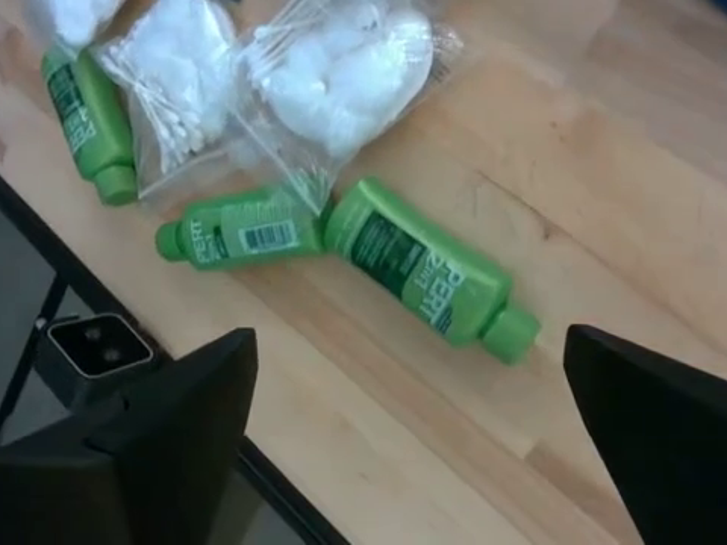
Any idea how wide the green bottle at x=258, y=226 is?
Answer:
around 3.4 centimetres
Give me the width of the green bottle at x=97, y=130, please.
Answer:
around 3.7 centimetres
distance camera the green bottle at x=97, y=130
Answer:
around 27.5 centimetres
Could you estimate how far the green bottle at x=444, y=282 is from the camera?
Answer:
around 19.6 centimetres
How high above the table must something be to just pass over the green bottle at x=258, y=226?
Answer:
around 2.7 centimetres
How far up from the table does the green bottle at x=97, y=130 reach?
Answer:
around 2.8 centimetres
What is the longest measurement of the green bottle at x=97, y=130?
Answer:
around 8.6 centimetres
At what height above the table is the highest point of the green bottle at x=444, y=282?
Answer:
around 2.7 centimetres
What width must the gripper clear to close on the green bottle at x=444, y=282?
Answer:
around 3.3 centimetres
